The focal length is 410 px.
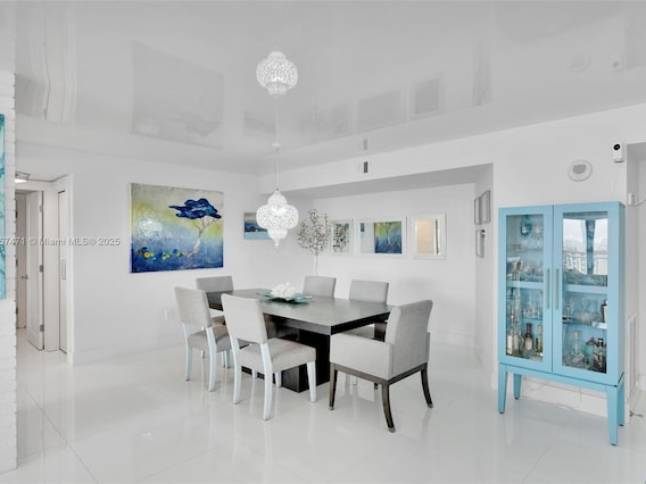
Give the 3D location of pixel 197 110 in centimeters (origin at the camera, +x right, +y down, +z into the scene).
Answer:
(-101, -106, 332)

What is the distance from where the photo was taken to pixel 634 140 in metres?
2.97

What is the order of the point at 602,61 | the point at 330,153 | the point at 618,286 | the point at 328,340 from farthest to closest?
the point at 330,153 > the point at 328,340 > the point at 618,286 > the point at 602,61

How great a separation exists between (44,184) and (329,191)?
12.0ft

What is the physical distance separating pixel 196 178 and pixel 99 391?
2.92 meters

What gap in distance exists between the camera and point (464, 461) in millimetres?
2514

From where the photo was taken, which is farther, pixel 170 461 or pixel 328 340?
pixel 328 340

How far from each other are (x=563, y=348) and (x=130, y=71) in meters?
3.55

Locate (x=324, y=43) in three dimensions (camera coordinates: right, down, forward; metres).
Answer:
(0.01, -1.05, 2.16)

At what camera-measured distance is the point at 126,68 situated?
2572 millimetres

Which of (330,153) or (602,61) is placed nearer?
(602,61)

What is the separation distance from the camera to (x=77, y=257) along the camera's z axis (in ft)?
15.4

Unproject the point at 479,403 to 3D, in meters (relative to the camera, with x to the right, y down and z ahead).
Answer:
(1.32, 1.37, 3.38)

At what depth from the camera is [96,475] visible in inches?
96.5

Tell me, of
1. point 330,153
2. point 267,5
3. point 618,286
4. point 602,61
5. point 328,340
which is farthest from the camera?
point 330,153

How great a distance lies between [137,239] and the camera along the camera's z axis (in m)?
5.10

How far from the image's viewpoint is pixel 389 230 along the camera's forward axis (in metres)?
6.06

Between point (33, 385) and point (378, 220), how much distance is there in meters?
4.55

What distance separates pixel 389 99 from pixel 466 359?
314 cm

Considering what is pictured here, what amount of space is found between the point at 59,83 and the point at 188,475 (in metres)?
2.66

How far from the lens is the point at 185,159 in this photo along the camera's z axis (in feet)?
16.9

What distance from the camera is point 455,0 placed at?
176cm
